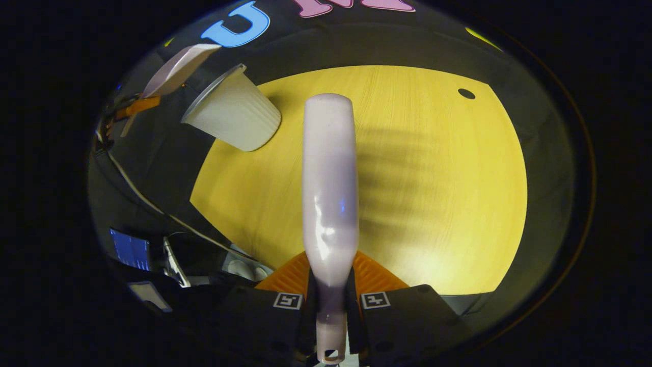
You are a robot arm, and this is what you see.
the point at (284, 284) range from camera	83 millimeters
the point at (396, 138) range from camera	270 millimeters
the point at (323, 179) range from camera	96 millimeters
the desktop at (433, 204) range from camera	222 millimeters
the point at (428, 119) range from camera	248 millimeters
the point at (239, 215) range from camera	356 millimeters
